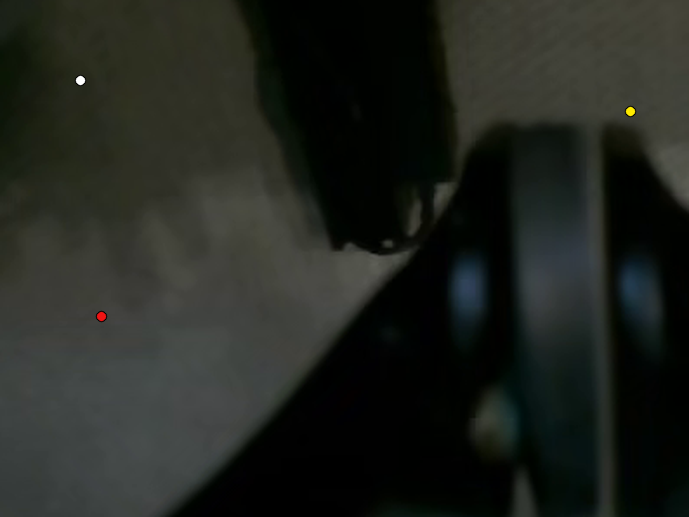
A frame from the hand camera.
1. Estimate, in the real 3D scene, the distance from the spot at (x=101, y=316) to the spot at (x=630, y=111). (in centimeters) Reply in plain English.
Straight line: 52.1 cm.
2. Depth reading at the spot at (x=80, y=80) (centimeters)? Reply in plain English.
Maybe 81.1 cm.
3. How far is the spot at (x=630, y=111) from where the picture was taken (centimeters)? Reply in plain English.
The depth is 72.1 cm.
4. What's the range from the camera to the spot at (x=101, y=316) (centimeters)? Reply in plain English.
95.4 cm, roughly.
